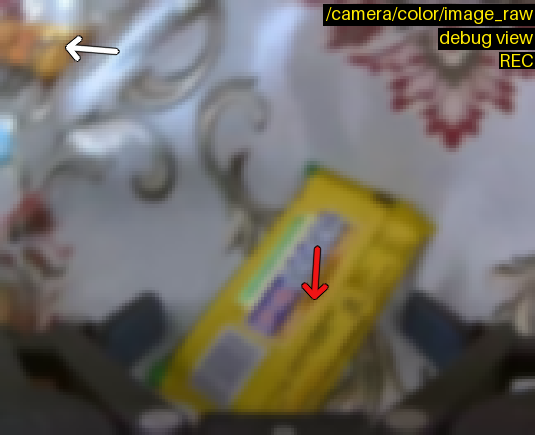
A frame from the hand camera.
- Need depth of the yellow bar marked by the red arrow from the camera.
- 142 millimeters
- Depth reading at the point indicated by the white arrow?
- 220 millimeters
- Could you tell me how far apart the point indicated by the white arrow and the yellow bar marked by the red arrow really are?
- 204 millimeters
